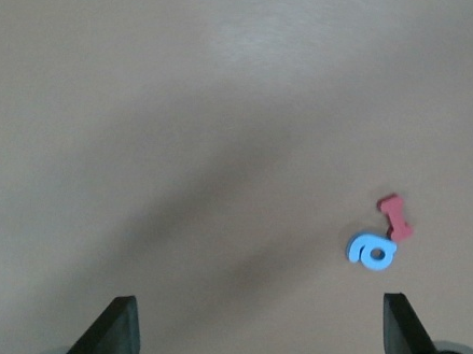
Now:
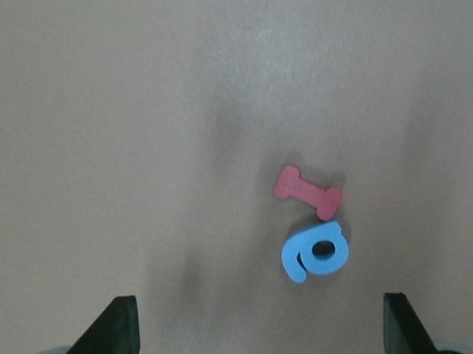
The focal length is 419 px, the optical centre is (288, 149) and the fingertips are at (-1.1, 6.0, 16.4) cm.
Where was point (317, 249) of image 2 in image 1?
[374, 251]
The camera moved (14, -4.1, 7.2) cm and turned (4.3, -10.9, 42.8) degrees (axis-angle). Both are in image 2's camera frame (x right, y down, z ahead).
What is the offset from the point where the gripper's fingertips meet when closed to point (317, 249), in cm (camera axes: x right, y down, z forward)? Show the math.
Same point in image 1: (374, 251)
Lens distortion: small
Without the rotation = (374, 251) rotated by (-4.3, 10.9, -42.8) degrees = (520, 167)
Parallax in x = 520 − 317 = 203 px
Pixels from centre = 520 − 288 = 232 px
Depth = (focal length × move right − pixels from centre × move ahead) ÷ parallax = (419 × 14 − 232 × 7.2) ÷ 203 = (5866 − 1670.4) ÷ 203 = 4195.6 ÷ 203 = 20.7 cm
Right of the camera = (x − centre x) × depth ÷ focal length = (317 − 288) × 20.7 ÷ 419 = 1.4 cm
Down from the camera = (y − centre y) × depth ÷ focal length = (249 − 149) × 20.7 ÷ 419 = 4.9 cm
From the fingertips = (right, down, depth) − fingertips = (1.4, 4.9, 20.7) − (-1.1, 6.0, 16.4) = (2.5, -1.1, 4.3) cm
Would closing now pinch that exact spot? no
